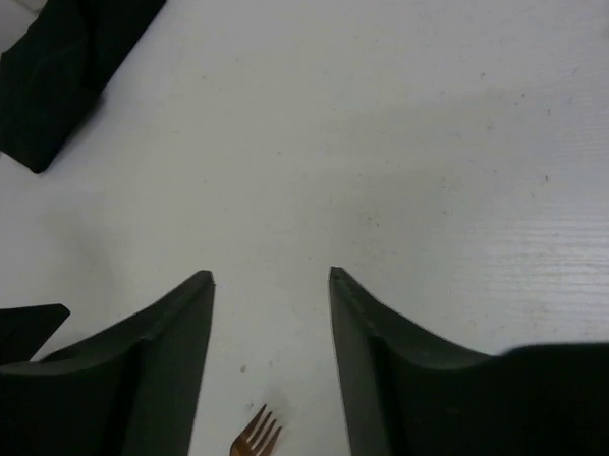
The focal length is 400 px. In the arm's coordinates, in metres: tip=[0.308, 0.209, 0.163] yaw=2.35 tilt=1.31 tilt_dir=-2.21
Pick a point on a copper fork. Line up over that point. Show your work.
Copper fork: pixel (253, 447)
Where the gripper would land: (385, 325)
Error right in the picture ~ -0.103 m
Error up in the picture ~ -0.075 m
Picture right, in the arm's axes = (cos(yaw), sin(yaw)) = (cos(2.35), sin(2.35)) = (-0.703, 0.711)
Picture up, in the arm's axes = (-sin(yaw), cos(yaw)) = (-0.711, -0.703)
Move = error right * picture right + error up * picture up = -0.103 * (-0.703, 0.711) + (-0.075) * (-0.711, -0.703) = (0.126, -0.021) m
Target = tip + move = (0.308, 0.209) + (0.126, -0.021) = (0.434, 0.188) m
Distance to move = sqrt(0.126**2 + (-0.021)**2) = 0.128 m
Lined up before the move (within 0.02 m)? 0.128 >= 0.02, so no
